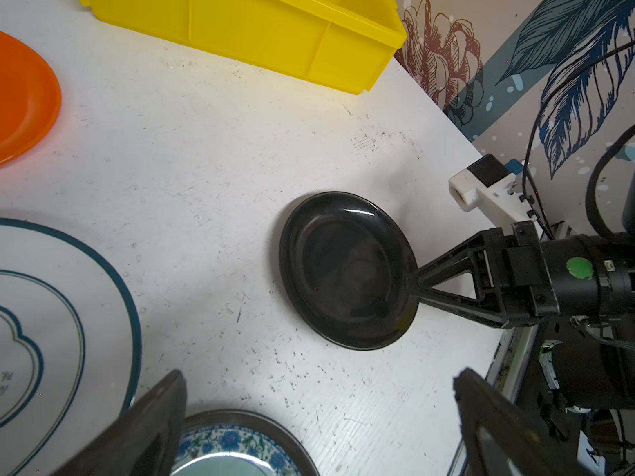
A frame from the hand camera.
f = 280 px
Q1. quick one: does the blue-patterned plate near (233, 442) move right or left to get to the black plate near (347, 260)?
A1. right

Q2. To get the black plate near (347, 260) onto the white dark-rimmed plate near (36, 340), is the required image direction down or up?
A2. down

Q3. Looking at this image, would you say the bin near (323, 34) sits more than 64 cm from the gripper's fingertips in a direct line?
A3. no

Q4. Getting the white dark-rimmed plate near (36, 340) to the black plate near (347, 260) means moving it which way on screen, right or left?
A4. right

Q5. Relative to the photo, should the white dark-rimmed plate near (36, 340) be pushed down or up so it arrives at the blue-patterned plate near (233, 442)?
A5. down

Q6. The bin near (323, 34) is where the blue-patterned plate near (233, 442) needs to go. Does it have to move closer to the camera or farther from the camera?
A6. farther

